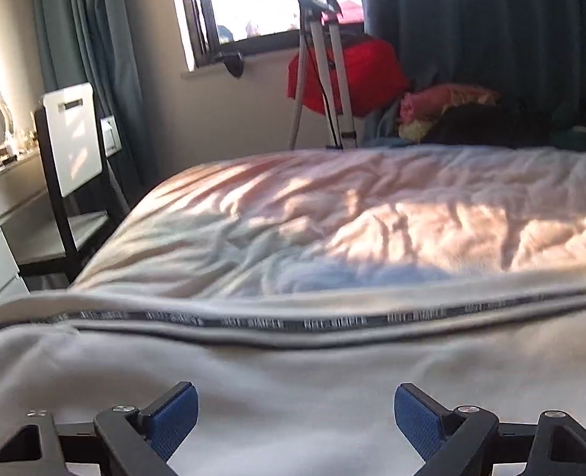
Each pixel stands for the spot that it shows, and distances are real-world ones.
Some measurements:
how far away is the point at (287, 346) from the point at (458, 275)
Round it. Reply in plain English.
The estimated distance from the point at (287, 346) to the point at (458, 275) is 18 cm.
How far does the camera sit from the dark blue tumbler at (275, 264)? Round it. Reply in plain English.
I don't see a dark blue tumbler.
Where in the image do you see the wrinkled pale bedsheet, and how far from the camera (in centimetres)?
(400, 221), 44 cm
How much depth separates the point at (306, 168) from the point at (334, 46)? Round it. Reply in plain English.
Along the optical axis, the point at (334, 46) is offset behind the point at (306, 168) by 57 cm.
